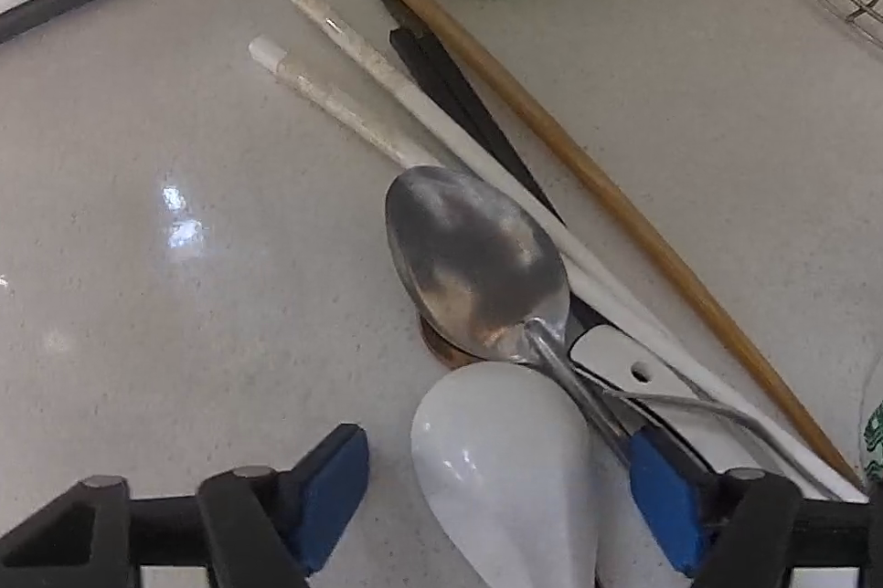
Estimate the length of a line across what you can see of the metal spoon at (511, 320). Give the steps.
Physical size ≈ 3.2 cm
Endpoints: (476, 356), (564, 267)
Size in pixels = √((564 − 476)² + (356 − 267)²) = 125 px
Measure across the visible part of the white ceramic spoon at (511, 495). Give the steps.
Physical size ≈ 4.1 cm
Endpoints: (428, 502), (593, 489)
Size in pixels = √((593 − 428)² + (502 − 489)²) = 166 px
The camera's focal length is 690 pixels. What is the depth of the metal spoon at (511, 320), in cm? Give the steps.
Depth = focal length × physical size ÷ size in pixels = 690 × 3.2 ÷ 125 = 17.7 cm
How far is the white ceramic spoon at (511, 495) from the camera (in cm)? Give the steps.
Depth = focal length × physical size ÷ size in pixels = 690 × 4.1 ÷ 166 = 17.0 cm
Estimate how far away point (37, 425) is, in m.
0.161
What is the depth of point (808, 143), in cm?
22.8
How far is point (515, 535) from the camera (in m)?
0.159
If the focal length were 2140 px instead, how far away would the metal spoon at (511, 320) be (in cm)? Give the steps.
Depth = focal length × physical size ÷ size in pixels = 2140 × 3.2 ÷ 125 = 54.8 cm
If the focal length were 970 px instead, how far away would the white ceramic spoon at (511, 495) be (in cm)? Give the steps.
Depth = focal length × physical size ÷ size in pixels = 970 × 4.1 ÷ 166 = 24.0 cm
